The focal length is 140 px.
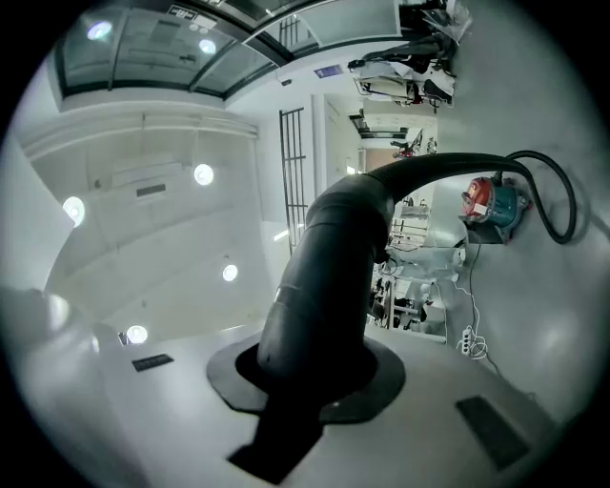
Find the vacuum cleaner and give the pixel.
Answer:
(489, 212)

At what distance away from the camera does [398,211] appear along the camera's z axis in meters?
3.739

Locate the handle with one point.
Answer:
(325, 275)

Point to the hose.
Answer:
[570,205]
